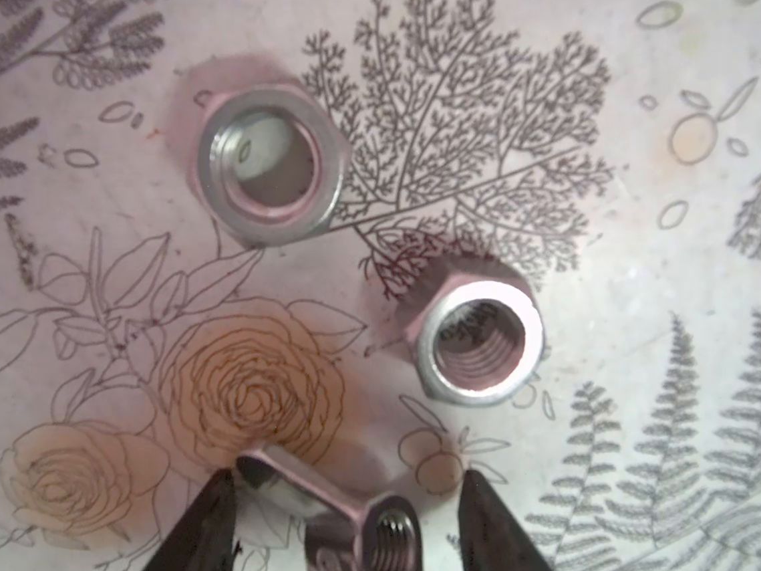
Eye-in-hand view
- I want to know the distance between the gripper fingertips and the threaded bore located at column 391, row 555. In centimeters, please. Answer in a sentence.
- I'd put it at 1.3 cm.
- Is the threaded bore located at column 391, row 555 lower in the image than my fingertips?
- Yes.
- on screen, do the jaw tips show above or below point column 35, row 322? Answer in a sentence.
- In the picture, the jaw tips are below point column 35, row 322.
